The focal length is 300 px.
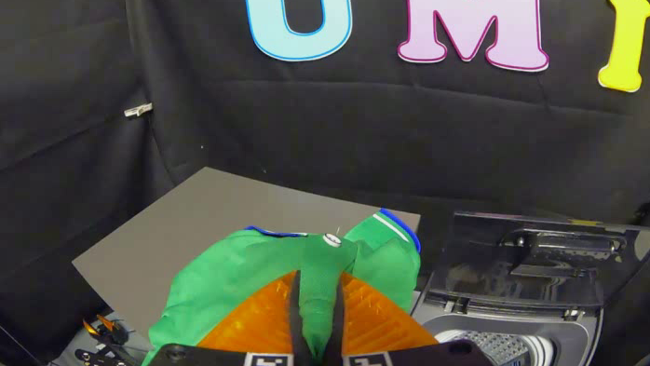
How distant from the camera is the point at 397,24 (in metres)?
0.637

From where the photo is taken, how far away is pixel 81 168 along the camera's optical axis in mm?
820

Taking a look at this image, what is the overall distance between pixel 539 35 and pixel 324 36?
0.567 m

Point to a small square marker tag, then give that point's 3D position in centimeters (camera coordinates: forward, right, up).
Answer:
[266,365], at (6.8, -1.5, -5.8)

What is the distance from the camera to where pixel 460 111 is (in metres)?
0.732

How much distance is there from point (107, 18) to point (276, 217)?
3.347 feet

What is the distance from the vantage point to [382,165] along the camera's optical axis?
0.933 meters

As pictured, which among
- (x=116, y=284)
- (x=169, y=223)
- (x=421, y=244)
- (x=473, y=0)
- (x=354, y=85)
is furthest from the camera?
(x=421, y=244)

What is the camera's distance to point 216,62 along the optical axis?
2.850 feet

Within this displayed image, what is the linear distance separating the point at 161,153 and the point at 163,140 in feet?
0.233

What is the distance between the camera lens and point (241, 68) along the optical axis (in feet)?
2.810

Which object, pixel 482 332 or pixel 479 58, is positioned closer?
pixel 482 332

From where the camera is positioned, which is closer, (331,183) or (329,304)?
(329,304)

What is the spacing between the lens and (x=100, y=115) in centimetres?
83.1

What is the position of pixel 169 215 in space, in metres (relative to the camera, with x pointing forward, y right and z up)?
(0.467, -0.260, -0.070)

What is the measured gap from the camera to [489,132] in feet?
2.428

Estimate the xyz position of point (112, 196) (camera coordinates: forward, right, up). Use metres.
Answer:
(0.957, -0.802, -0.088)

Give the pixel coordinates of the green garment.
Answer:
(276, 271)

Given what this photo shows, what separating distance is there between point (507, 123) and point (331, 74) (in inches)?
20.19
